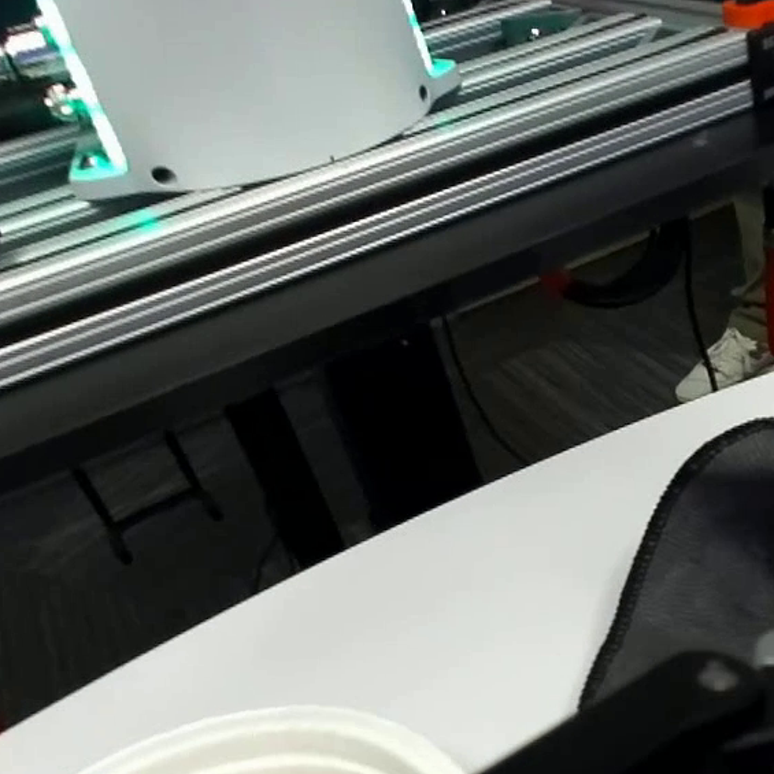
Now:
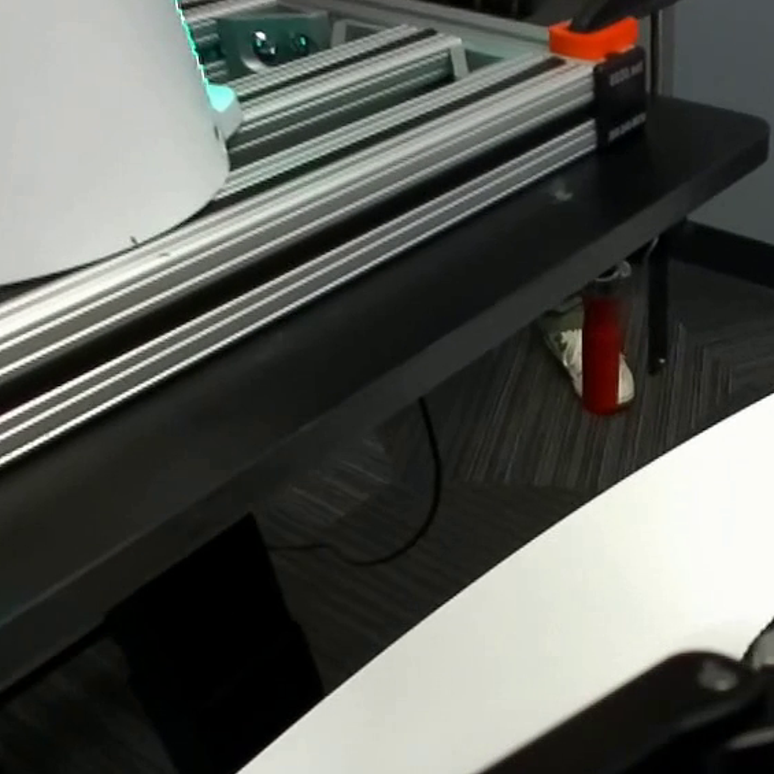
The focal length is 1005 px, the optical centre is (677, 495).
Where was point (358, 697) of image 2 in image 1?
[451, 512]
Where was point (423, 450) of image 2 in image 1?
hidden
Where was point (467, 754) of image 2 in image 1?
[503, 559]
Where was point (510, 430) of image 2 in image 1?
out of view
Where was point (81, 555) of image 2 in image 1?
[242, 353]
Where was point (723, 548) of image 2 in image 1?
hidden
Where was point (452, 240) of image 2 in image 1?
[595, 175]
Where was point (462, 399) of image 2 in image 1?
out of view
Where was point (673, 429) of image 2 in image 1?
out of view
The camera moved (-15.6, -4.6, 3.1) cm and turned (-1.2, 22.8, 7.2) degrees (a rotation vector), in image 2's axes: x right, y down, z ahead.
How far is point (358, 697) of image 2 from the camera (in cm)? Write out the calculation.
In image 1: (451, 512)
Lens distortion: small
Corrected for the turn = (451, 512) rotated by (1.2, -22.8, -7.2) degrees = (-34, 554)
Parallax in x = -34 - 358 = -392 px
Pixels from centre = -34 - 677 = -711 px
Depth = (focal length × move right - pixels from centre × move ahead) / parallax = (1005 × (-15.6) - (-711) × 3.1) / (-392) = (-15678 - (-2204.1)) / (-392) = -13473.9 / (-392) = 34.4 cm
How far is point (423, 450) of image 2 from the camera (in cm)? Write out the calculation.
In image 1: hidden, so can't triangulate
Estimated depth ≈ 168.1 cm
